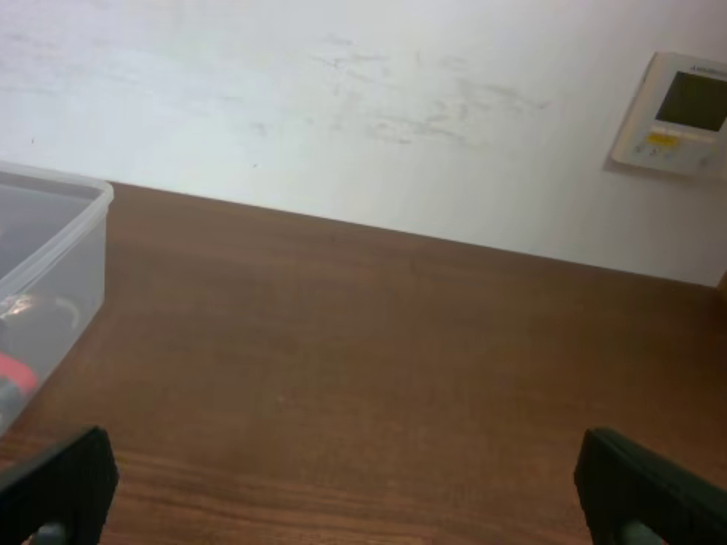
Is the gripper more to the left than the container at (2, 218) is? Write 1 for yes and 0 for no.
0
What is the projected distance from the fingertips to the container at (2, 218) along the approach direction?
10.7 in
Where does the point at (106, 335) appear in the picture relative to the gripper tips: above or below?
above
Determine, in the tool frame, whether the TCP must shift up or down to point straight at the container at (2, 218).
down
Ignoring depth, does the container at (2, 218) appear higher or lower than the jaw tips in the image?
higher
